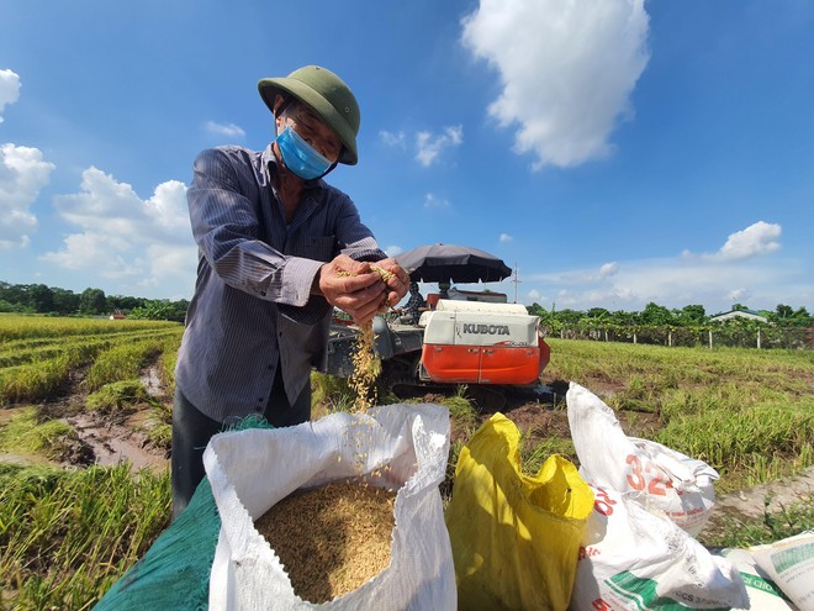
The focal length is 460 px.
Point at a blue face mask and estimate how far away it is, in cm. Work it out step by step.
Position in the image: (301, 156)
Endpoints: (279, 135), (322, 174)
Size in the image = sqrt((322 - 279)^2 + (174 - 135)^2) = 58 px
Real size ≈ 15.4 cm
Distance = focal length * real size / size in the image = 460 * 15.4 / 58 = 122.1 cm
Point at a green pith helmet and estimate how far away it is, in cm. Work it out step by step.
Position in the image: (321, 103)
Endpoints: (260, 79), (358, 131)
Size in the image = sqrt((358 - 260)^2 + (131 - 79)^2) = 111 px
Real size ≈ 28.0 cm
Distance = focal length * real size / size in the image = 460 * 28.0 / 111 = 116.0 cm
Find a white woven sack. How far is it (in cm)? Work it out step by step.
Position in the image: (639, 464)
Endpoints: (567, 411), (709, 515)
Size in the image = sqrt((709 - 567)^2 + (515 - 411)^2) = 176 px
Real size ≈ 49.1 cm
Distance = focal length * real size / size in the image = 460 * 49.1 / 176 = 128.3 cm
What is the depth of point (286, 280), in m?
0.95
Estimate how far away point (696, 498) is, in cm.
123.2
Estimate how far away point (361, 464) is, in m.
1.02
